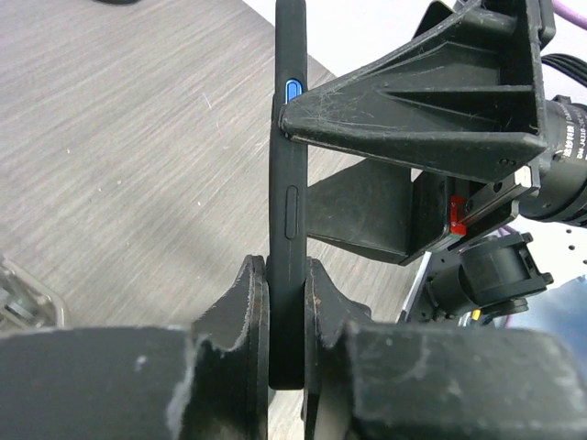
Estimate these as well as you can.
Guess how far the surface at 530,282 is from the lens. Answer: roughly 37.1 cm
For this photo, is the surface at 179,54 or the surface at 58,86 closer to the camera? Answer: the surface at 58,86
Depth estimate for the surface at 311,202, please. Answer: roughly 19.7 cm
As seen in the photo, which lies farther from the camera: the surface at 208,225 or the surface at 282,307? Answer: the surface at 208,225
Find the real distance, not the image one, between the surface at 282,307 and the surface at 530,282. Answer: roughly 36.4 cm
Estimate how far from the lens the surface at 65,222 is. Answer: roughly 36.2 cm
